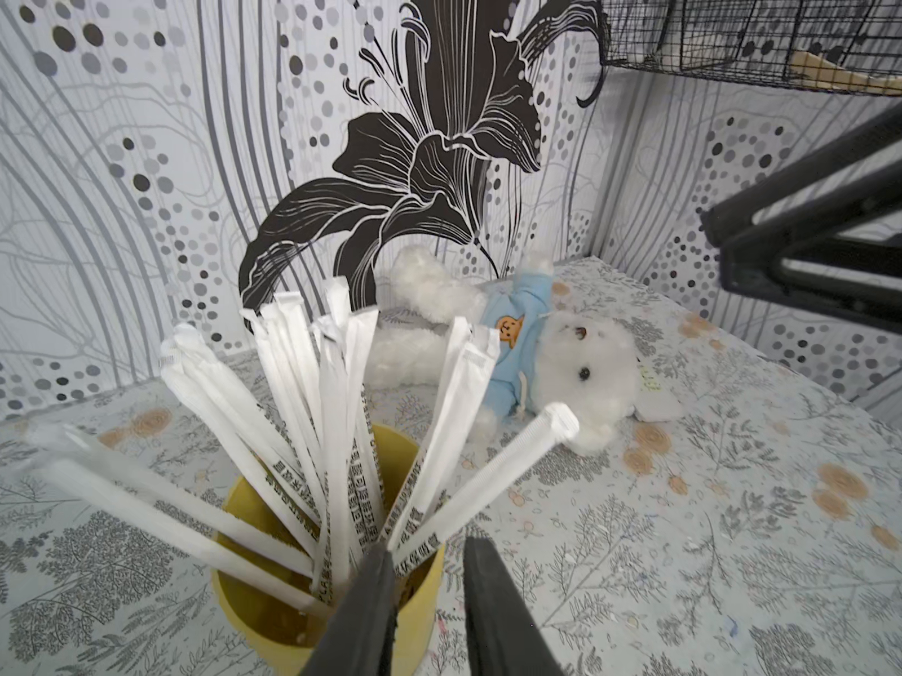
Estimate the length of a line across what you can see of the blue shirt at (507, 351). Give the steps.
Actual size ≈ 15.7 cm
Edge pixels: (494, 411), (525, 273)
Apparent size = √((525 - 494)² + (411 - 273)²) = 141 px
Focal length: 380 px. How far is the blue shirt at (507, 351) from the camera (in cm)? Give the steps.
Depth = focal length · actual size / apparent size = 380 · 15.7 / 141 = 42.3 cm
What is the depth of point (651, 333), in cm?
57.6
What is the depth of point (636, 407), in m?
0.440
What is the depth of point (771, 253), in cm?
11.3
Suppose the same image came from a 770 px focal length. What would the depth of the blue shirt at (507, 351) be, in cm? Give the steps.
Depth = focal length · actual size / apparent size = 770 · 15.7 / 141 = 85.7 cm
